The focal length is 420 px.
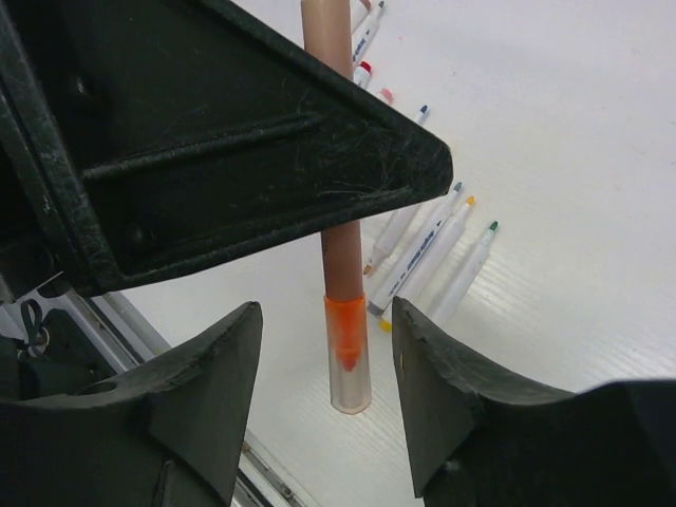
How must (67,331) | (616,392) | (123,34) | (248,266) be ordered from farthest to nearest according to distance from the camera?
1. (67,331)
2. (248,266)
3. (123,34)
4. (616,392)

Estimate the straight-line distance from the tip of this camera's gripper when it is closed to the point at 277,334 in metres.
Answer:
0.187

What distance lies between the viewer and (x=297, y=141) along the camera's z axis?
0.310ft

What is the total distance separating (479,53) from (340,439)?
30.5 cm

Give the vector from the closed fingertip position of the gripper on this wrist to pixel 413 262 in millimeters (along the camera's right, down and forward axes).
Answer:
(57, -15, 147)

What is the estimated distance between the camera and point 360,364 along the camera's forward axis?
0.128m

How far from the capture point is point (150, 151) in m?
0.089

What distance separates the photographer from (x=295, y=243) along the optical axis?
13.34 inches

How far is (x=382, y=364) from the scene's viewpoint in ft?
0.953

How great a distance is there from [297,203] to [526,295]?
216mm

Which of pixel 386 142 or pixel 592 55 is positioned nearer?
pixel 386 142

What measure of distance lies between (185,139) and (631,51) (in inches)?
12.50

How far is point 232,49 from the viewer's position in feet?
0.286

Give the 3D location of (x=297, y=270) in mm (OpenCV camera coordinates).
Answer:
(-34, 12, 332)

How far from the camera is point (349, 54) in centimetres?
10.0

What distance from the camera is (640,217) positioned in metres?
0.253

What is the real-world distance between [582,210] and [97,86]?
275mm

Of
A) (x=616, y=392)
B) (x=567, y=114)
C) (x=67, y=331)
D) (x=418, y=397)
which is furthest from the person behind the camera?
(x=67, y=331)

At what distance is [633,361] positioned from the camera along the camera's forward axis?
0.780 ft

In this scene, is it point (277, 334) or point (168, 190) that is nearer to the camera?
point (168, 190)

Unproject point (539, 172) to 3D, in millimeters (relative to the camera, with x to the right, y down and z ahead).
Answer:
(135, -57, 282)

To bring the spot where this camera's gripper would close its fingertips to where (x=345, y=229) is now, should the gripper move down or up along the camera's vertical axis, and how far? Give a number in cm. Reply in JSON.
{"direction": "up", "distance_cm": 2.6}

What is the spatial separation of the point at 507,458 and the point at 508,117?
0.291 m

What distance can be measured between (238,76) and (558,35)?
30.2 centimetres

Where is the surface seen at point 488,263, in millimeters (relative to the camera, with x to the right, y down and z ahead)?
(100, 5, 280)

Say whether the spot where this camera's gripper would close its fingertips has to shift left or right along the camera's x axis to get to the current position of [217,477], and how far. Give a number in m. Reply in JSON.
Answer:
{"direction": "left", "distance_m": 0.024}

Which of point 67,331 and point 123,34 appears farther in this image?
point 67,331
